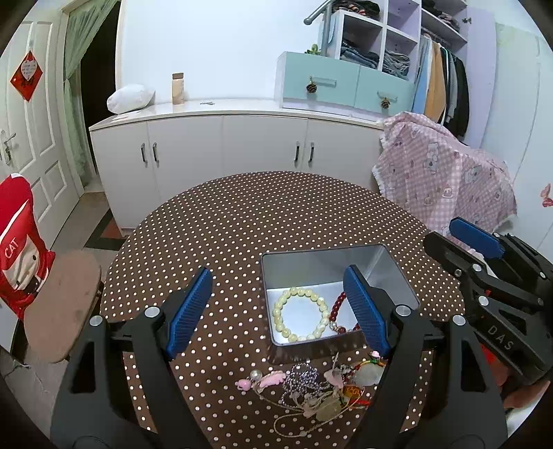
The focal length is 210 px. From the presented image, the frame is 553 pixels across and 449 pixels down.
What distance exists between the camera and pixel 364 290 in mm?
88

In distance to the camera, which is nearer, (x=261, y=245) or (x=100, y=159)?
(x=261, y=245)

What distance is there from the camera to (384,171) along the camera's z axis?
1.012 metres

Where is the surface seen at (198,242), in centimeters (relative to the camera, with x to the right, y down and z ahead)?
(-11.5, 4.2, 29.3)

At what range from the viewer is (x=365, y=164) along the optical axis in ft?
3.398

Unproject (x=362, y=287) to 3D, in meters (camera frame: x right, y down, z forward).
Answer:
(0.040, 0.035, 0.091)

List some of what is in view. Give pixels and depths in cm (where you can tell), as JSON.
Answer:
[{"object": "pale cream bead bracelet", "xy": [299, 314]}, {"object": "open square metal tin", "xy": [397, 273], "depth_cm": 19.4}]

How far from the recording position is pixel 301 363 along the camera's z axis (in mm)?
170

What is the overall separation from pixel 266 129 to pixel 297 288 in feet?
2.647

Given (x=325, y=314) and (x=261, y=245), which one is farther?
(x=261, y=245)

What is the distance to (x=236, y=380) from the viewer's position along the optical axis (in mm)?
150

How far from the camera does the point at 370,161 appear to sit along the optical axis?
102.8cm

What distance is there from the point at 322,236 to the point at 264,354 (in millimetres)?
201

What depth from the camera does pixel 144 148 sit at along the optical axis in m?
0.861

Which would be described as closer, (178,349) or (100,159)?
(178,349)

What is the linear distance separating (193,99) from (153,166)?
0.554m

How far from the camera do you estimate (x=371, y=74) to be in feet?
2.745

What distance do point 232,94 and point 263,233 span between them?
118.2cm
